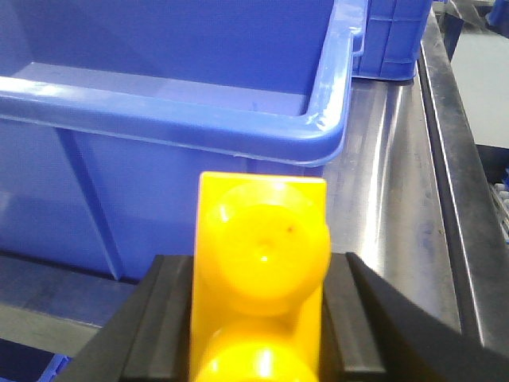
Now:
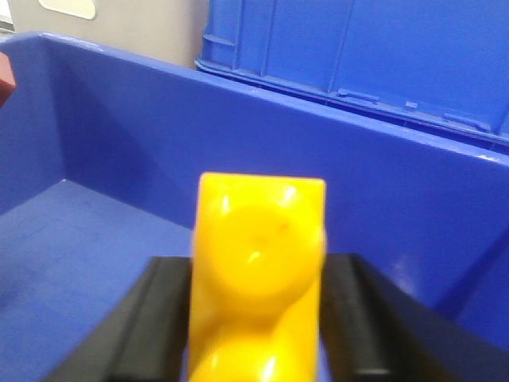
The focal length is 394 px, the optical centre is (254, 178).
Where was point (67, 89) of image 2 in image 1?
out of view
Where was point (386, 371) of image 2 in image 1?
on the gripper
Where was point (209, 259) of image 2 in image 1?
moved
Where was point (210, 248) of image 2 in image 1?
moved
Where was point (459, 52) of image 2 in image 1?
out of view
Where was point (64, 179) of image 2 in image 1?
[31, 62]
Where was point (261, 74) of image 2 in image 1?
out of view
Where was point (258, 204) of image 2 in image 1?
moved
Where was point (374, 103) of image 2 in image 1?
out of view
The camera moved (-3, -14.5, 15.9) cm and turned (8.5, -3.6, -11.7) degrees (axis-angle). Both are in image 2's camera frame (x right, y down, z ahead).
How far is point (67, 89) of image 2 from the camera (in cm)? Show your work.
In image 1: out of view, so can't triangulate
Depth by eye ≈ 40.7 cm
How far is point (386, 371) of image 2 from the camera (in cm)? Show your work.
In image 1: it moves with the camera, so can't triangulate
Depth by eye ≈ 8.5 cm
